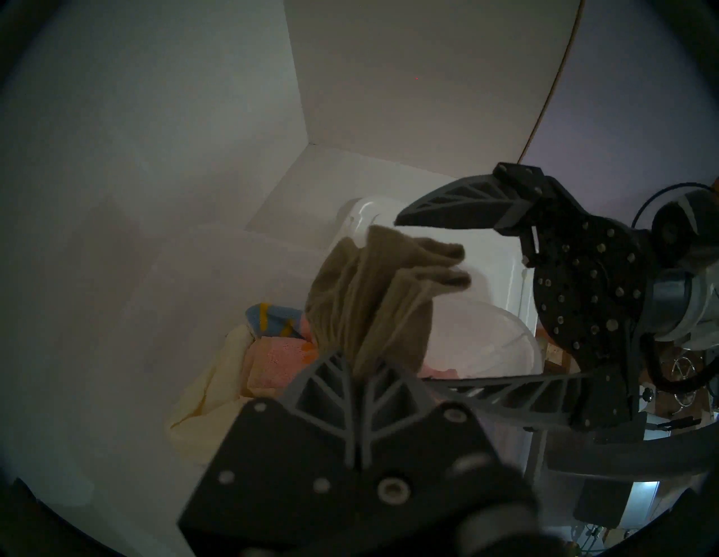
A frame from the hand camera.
The depth of the point at column 505, row 118 is 49cm.
The straight-line distance between the point at column 371, row 110 and the point at column 115, row 161 is 51cm.
Looking through the camera, the point at column 309, row 200 is about 63cm away.
Depth-wise, of the point at column 388, row 18 and the point at column 403, row 170, the nearer is the point at column 388, row 18.
The estimated distance from the point at column 388, row 18 to the point at column 586, row 98 is 37cm.
Comparing the point at column 115, row 161 and the point at column 586, row 98, the more distant object is the point at column 586, row 98.
In this image, the depth of the point at column 371, row 110 is roughly 59cm.
